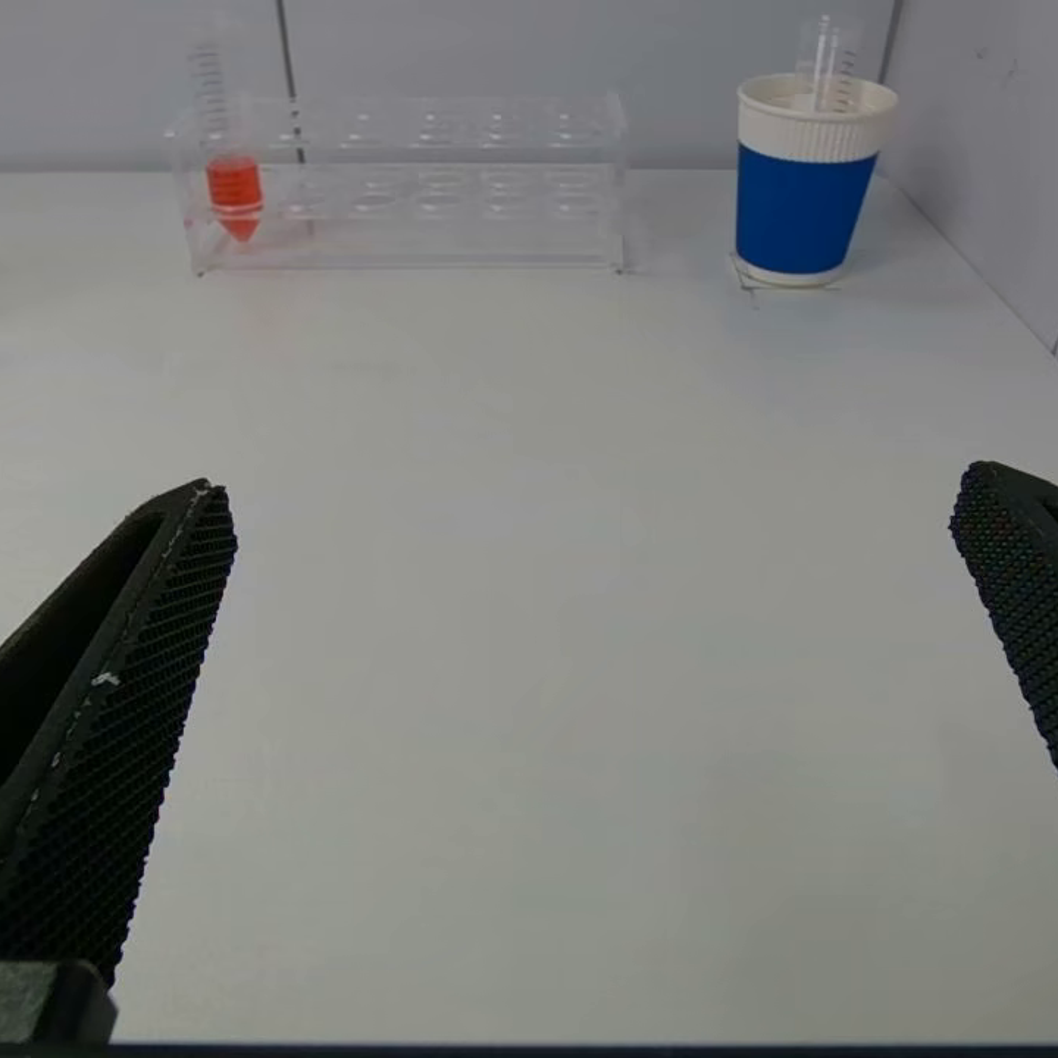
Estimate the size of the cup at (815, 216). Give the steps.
Physical size ≈ 8.7 cm
Endpoints: (814, 284), (817, 111)
Size in the image = √((817 − 814)² + (284 − 111)²) = 173 px
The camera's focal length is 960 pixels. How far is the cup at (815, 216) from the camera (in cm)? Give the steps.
Depth = focal length × physical size ÷ size in the image = 960 × 8.7 ÷ 173 = 48.3 cm
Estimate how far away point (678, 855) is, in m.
0.243
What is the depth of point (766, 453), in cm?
38.5
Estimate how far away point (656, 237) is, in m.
0.561
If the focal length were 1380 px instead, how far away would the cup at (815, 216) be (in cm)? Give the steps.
Depth = focal length × physical size ÷ size in the image = 1380 × 8.7 ÷ 173 = 69.4 cm
